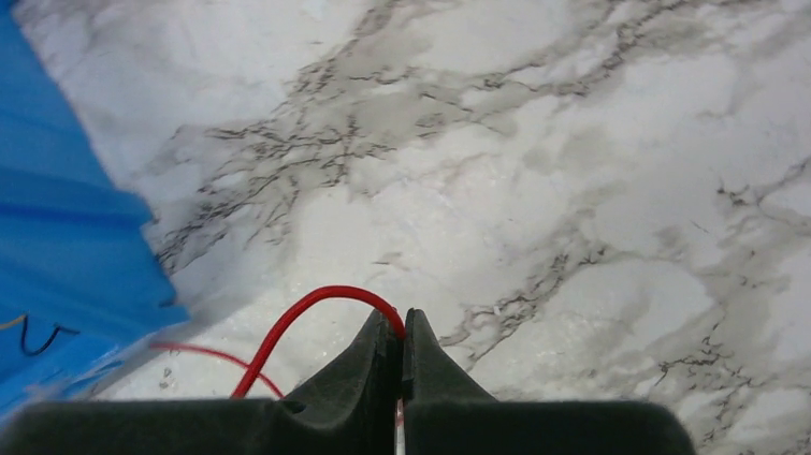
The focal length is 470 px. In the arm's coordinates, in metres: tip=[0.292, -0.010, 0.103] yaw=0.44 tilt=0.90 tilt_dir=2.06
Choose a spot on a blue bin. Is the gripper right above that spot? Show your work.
Blue bin: pixel (67, 290)
Spot straight below the gripper: (422, 302)
Offset right in the image ≈ -0.120 m
Offset up in the image ≈ 0.011 m
Image right, in the arm's axes = (cos(yaw), sin(yaw)) = (cos(0.44), sin(0.44)) = (0.905, 0.426)
Image up, in the arm's axes = (-sin(yaw), cos(yaw)) = (-0.426, 0.905)
Move = offset right * image right + offset up * image up = -0.120 * (0.905, 0.426) + 0.011 * (-0.426, 0.905) = (-0.113, -0.041) m
Goal = tip + move = (0.292, -0.010) + (-0.113, -0.041) = (0.179, -0.051) m
Length of the move = sqrt((-0.113)^2 + (-0.041)^2) = 0.120 m
Lined up (within 0.02 m)? 0.120 >= 0.02, so no
